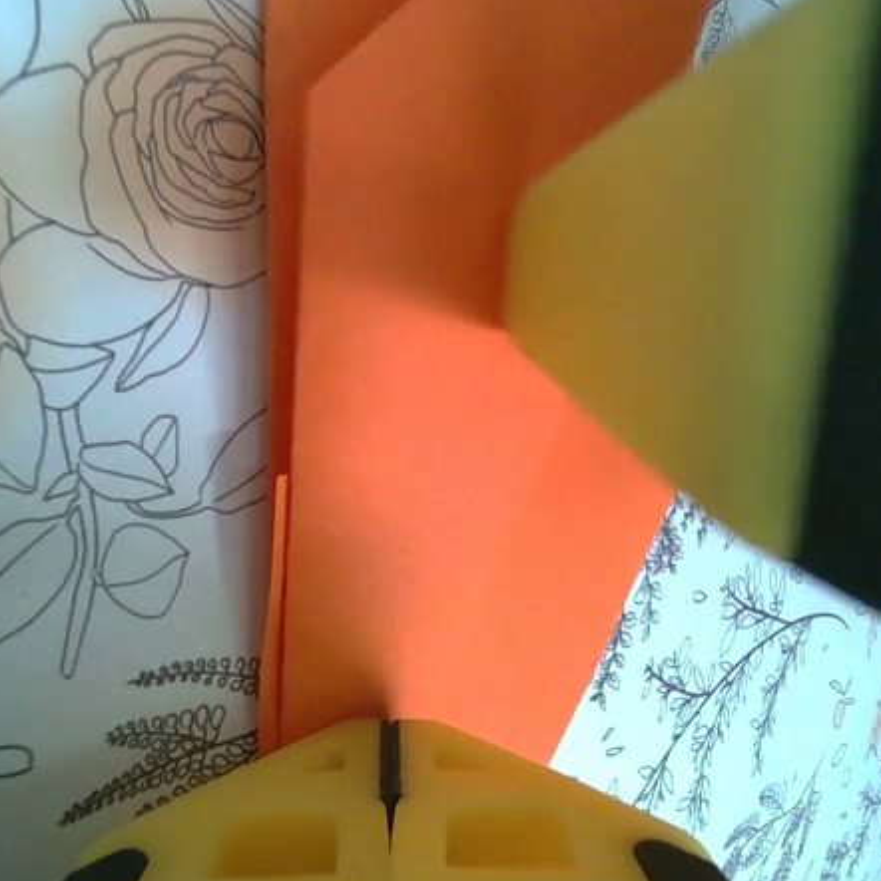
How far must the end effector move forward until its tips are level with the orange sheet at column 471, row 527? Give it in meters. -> 0.019
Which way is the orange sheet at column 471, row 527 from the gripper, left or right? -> right
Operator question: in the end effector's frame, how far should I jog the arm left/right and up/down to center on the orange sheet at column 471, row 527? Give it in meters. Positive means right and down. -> (0.011, -0.021)
